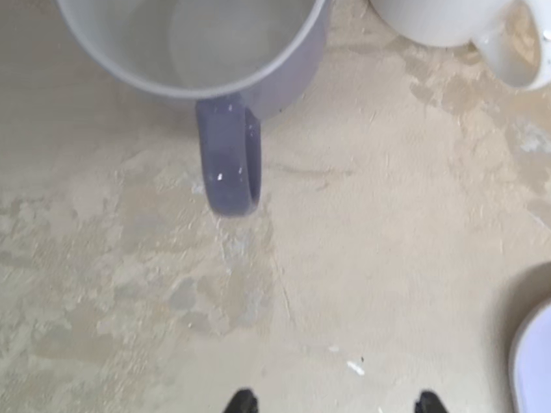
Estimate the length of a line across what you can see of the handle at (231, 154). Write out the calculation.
Real size ≈ 4.0 cm
Edges: (225, 95), (238, 215)
Size in the image = √((238 - 225)² + (215 - 95)²) = 121 px
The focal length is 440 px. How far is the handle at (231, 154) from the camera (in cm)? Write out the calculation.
Distance from the camera = focal length · real size / size in the image = 440 · 4.0 / 121 = 14.5 cm
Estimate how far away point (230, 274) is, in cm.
21.3
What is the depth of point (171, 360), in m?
0.210
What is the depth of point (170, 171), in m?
0.215
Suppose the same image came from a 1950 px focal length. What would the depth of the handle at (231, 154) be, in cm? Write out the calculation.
Distance from the camera = focal length · real size / size in the image = 1950 · 4.0 / 121 = 64.5 cm
